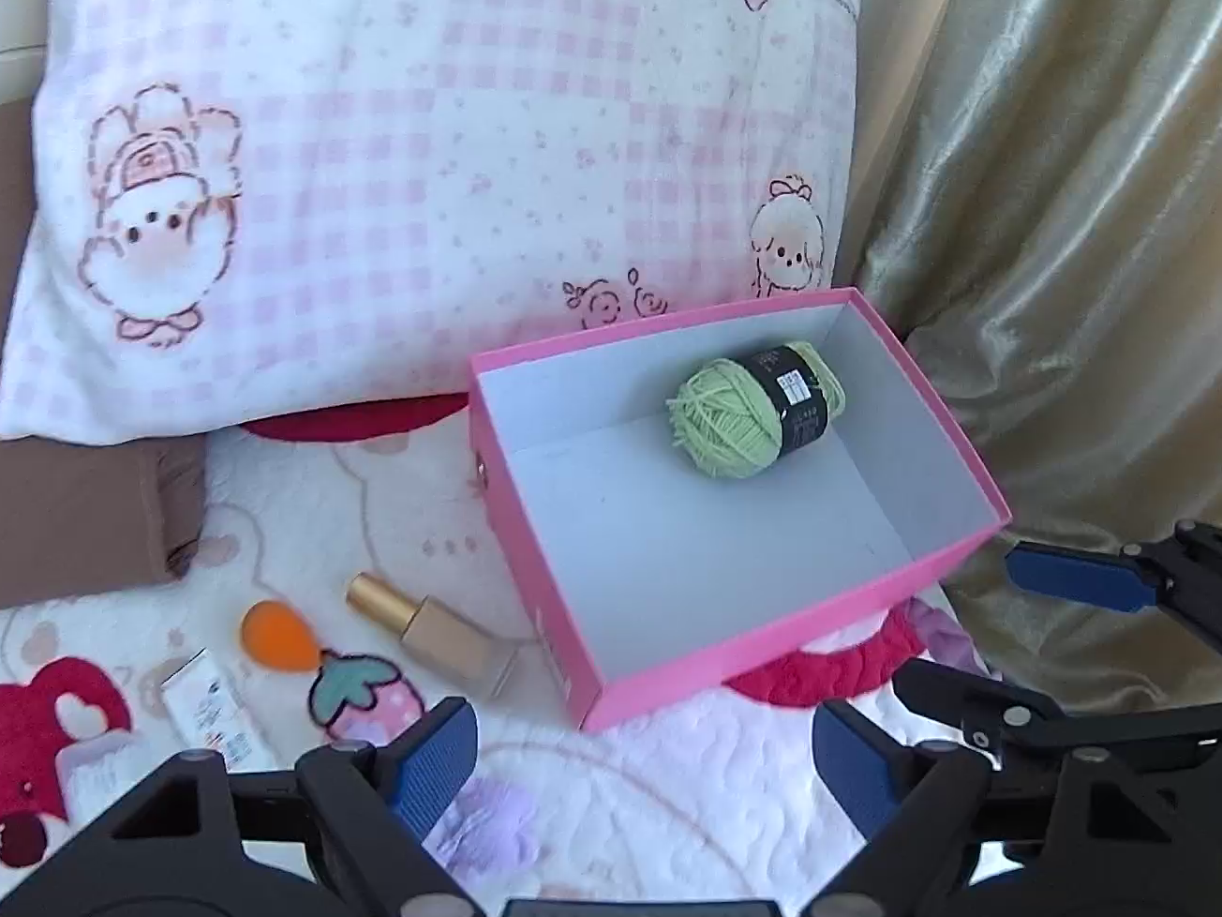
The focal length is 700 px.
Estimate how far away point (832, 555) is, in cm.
48.1
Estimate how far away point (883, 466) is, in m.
0.494
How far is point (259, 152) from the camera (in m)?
0.296
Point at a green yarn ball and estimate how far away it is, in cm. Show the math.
Pixel: (754, 410)
Edges: (726, 358), (782, 457)
Span in the image = √((782 - 726)² + (457 - 358)²) = 114 px
True span ≈ 7.6 cm
Distance = focal length × true span / span in the image = 700 × 7.6 / 114 = 46.7 cm
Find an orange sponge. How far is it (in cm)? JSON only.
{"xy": [276, 635], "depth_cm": 36.3}
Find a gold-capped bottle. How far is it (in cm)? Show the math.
Pixel: (436, 644)
Edges: (412, 658), (442, 603)
Span in the image = √((442 - 412)² + (658 - 603)²) = 63 px
True span ≈ 3.6 cm
Distance = focal length × true span / span in the image = 700 × 3.6 / 63 = 40.0 cm
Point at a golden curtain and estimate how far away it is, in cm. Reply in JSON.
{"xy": [1147, 250], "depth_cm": 48.8}
